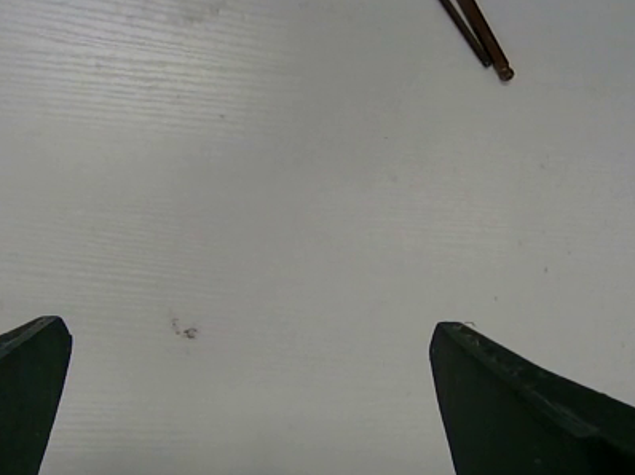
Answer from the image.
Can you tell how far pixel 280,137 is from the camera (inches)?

approx. 14.7 in

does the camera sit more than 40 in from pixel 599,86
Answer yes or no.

no

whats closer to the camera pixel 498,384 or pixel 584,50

pixel 498,384

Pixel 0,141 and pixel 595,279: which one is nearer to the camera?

pixel 0,141

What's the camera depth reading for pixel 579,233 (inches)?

approx. 16.4 in

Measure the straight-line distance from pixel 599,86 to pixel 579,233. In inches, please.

approx. 3.8 in

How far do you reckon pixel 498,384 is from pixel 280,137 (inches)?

approx. 11.2 in

